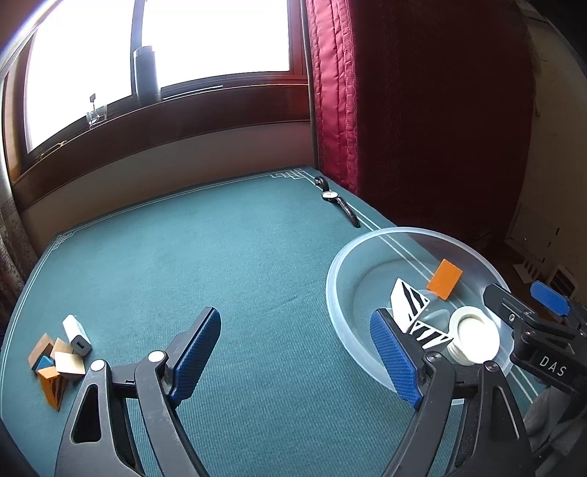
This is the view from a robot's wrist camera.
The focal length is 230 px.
From the look of it, the spot at column 343, row 333 is 163 mm from the camera.
The spot at column 269, row 246 and the spot at column 343, row 333 are 177 mm apart.
The spot at column 216, row 303 appears at a camera distance of 230 mm.
The spot at column 434, row 151 is at a depth of 421 mm.
Seen from the camera, the spot at column 361, row 230 lies at a depth of 335 mm.
